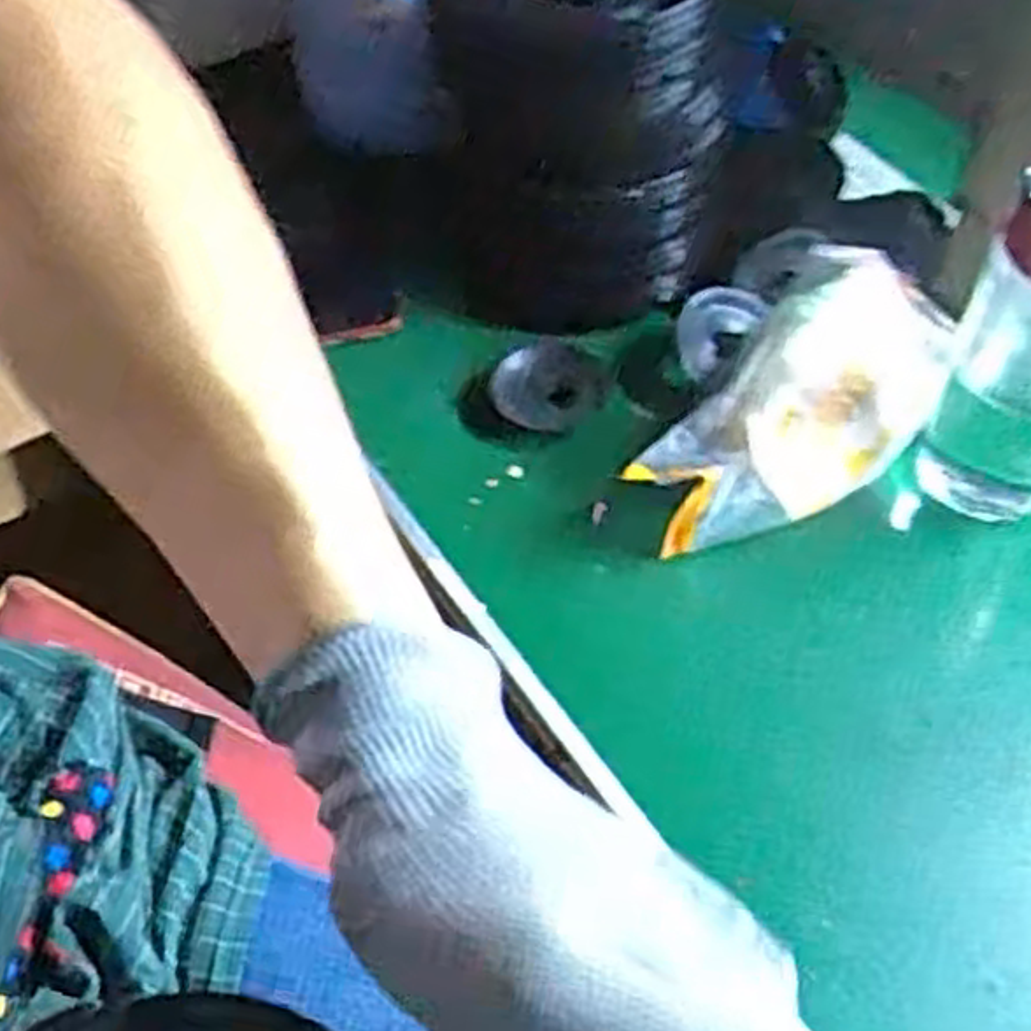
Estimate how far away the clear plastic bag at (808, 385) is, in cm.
59.1
